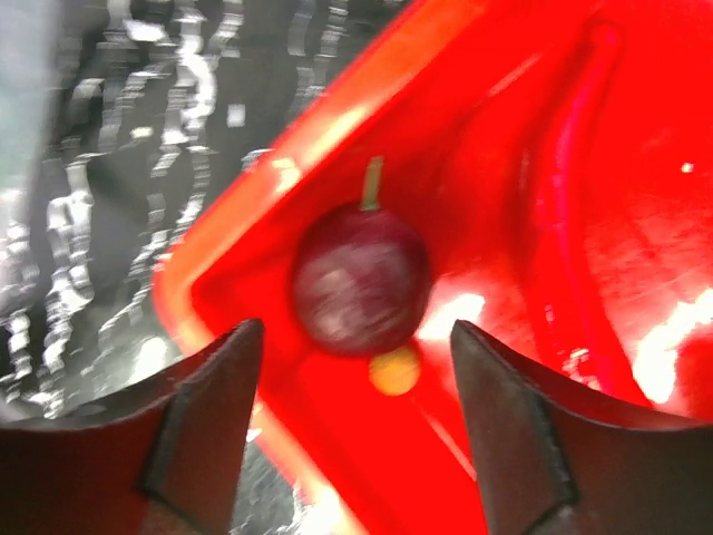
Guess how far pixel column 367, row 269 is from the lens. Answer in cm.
14.8 centimetres.

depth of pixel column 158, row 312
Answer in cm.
26.1 centimetres.

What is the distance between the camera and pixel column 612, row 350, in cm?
17.9 centimetres.

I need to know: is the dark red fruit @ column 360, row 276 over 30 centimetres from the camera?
No.

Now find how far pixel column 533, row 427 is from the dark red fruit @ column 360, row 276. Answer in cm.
8.1 centimetres.

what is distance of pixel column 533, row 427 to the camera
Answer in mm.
79 millimetres.

